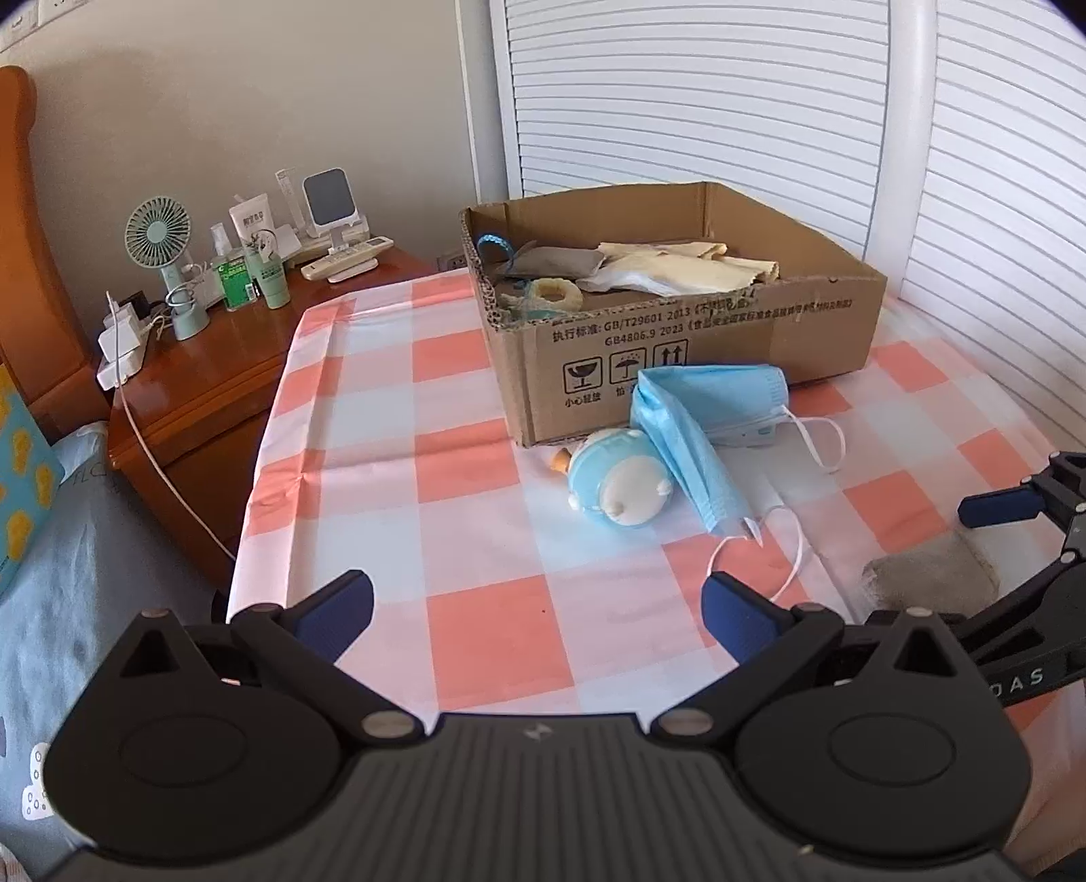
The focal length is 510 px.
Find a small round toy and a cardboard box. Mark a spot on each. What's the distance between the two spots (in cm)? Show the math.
Small round toy: at (616, 473), depth ≈ 21.7 cm
Cardboard box: at (567, 374), depth ≈ 25.0 cm
Difference in the image plane ≈ 5.1 cm
Depth difference = 25.0 - 21.7 = 3.3 cm
Total distance = √(difference in the image plane² + depth difference²) = √(5.1² + 3.3²) = 6.1 cm
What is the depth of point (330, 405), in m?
0.324
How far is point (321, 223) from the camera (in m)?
0.605
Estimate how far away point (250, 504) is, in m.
0.273
